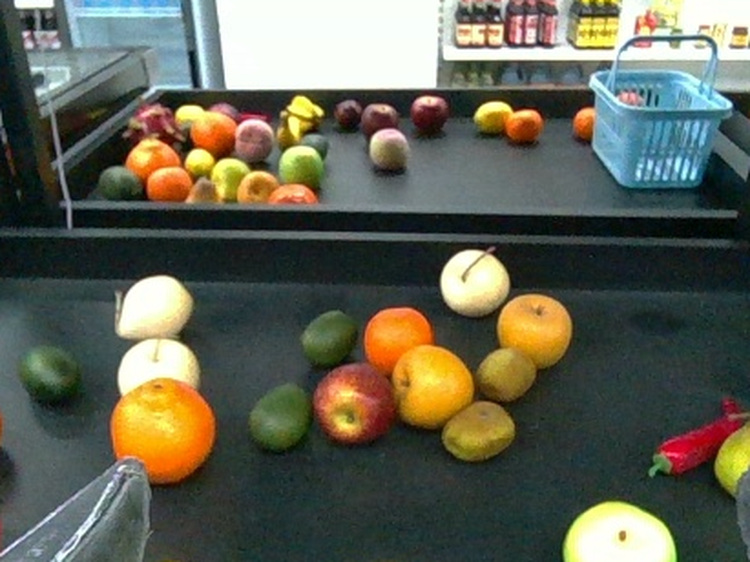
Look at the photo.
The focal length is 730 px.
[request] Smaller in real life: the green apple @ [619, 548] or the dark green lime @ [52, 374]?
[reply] The dark green lime
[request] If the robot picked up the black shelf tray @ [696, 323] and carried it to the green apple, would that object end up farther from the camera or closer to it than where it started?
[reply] Closer
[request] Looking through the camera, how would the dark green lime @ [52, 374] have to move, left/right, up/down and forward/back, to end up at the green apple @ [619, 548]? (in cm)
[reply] 52.7 cm to the right, 11.4 cm down and 22.5 cm back
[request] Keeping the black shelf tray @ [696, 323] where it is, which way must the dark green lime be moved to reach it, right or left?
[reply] Right
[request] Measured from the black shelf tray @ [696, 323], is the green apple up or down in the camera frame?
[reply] Down
